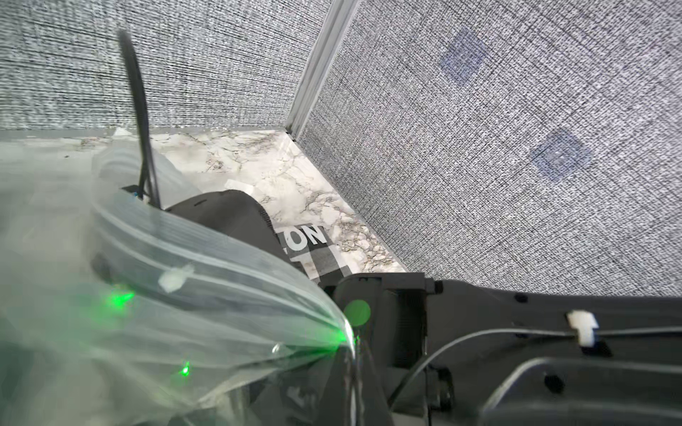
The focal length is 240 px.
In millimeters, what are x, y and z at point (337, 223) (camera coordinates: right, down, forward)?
(-23, 14, 503)

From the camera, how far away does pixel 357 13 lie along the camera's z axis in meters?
0.495

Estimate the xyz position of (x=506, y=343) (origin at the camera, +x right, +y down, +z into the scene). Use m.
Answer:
(0.054, 0.041, 0.081)

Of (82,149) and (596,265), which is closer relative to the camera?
(82,149)

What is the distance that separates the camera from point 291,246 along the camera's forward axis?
0.401 metres

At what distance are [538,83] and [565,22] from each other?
0.250ft

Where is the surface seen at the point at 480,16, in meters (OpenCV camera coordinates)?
(0.219, -0.314, 0.396)

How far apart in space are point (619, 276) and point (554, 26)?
396 mm

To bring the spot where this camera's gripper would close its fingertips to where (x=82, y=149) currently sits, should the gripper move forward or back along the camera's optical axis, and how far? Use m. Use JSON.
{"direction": "forward", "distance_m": 0.224}

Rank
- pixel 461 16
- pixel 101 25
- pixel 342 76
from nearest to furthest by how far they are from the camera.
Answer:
pixel 101 25 < pixel 461 16 < pixel 342 76

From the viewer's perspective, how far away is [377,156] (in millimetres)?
563

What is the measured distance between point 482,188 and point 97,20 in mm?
640

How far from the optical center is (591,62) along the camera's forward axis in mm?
348

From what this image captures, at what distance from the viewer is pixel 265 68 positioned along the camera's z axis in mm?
507

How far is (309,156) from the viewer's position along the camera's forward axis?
0.668 m

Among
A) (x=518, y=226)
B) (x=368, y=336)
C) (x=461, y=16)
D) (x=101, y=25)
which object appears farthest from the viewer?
(x=518, y=226)

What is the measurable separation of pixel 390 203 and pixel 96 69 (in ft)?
1.793

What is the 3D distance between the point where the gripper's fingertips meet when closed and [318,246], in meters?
0.344

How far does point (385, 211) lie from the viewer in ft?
1.953

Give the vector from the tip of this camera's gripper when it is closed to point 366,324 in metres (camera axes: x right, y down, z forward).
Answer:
(0.007, -0.010, 0.001)

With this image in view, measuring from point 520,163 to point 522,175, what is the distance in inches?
0.82

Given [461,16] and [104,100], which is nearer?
[104,100]

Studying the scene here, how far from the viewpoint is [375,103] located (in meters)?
0.529

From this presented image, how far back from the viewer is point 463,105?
44.5 cm

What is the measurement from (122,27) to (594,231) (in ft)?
2.549

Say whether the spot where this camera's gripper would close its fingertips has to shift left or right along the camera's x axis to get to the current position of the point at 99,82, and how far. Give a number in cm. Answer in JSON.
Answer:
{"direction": "left", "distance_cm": 36.0}

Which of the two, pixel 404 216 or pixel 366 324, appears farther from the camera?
pixel 404 216
